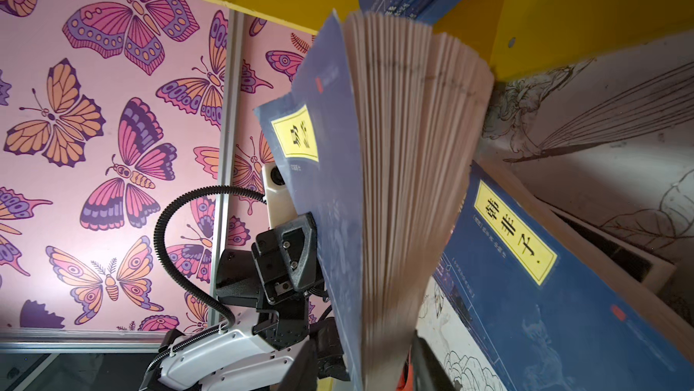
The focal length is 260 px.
[request] Would packing the book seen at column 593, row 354 away shrink the tally of items left of the gripper in the camera's view?
A: yes
B: no
[reply] B
[request] To blur out the book for privacy, which half of the image should I blur, right or left?
A: right
B: left
[reply] A
